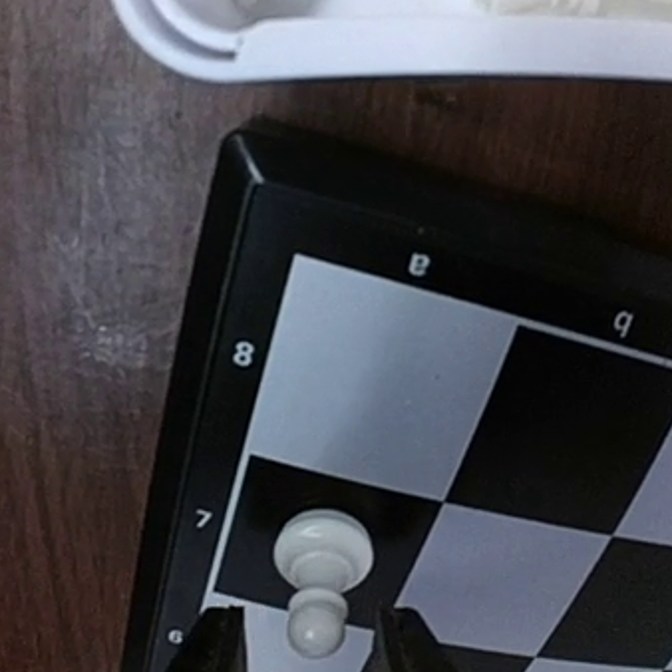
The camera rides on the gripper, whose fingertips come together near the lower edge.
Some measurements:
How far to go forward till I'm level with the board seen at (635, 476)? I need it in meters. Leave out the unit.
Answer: 0.013
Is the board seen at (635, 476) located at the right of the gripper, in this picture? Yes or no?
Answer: Yes
